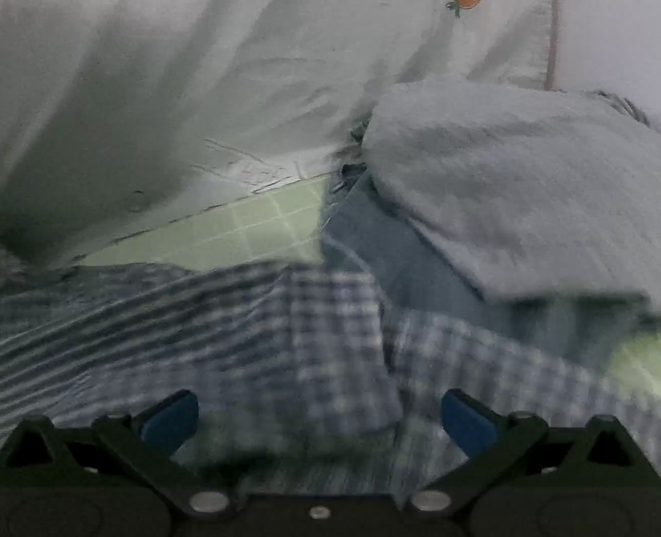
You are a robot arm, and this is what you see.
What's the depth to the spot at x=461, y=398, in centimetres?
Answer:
approximately 11.2 cm
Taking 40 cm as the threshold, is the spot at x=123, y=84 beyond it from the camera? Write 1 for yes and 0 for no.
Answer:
0
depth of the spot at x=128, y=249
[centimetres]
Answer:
approximately 30.8 cm
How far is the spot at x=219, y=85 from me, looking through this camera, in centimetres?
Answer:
approximately 28.7 cm
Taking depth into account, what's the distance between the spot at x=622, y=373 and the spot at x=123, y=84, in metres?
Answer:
approximately 0.401 m
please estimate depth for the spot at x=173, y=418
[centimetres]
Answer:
approximately 10.1 cm
